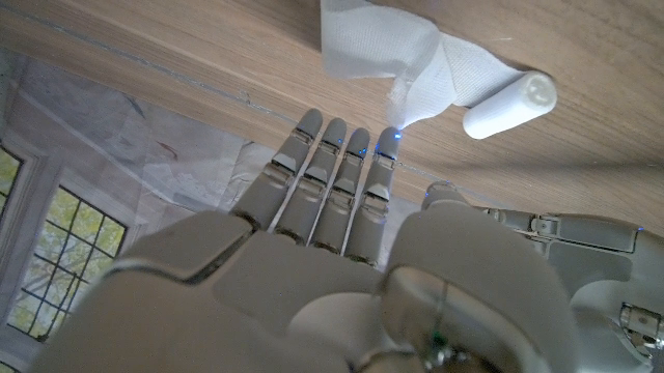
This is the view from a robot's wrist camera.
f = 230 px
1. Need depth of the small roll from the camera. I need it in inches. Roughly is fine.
6 inches
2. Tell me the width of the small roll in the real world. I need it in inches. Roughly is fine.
1 inch
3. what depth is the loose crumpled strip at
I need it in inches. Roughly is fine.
6 inches
